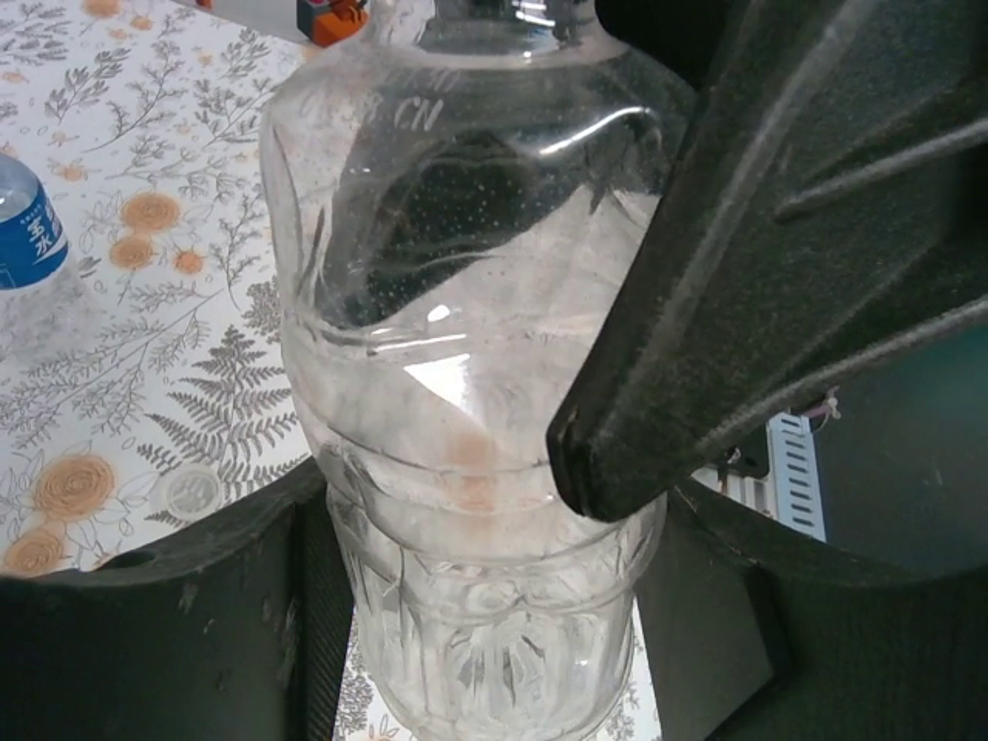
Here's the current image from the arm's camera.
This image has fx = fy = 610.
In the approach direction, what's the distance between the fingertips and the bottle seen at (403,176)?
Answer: 1.8 cm
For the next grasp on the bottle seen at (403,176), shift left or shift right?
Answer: left
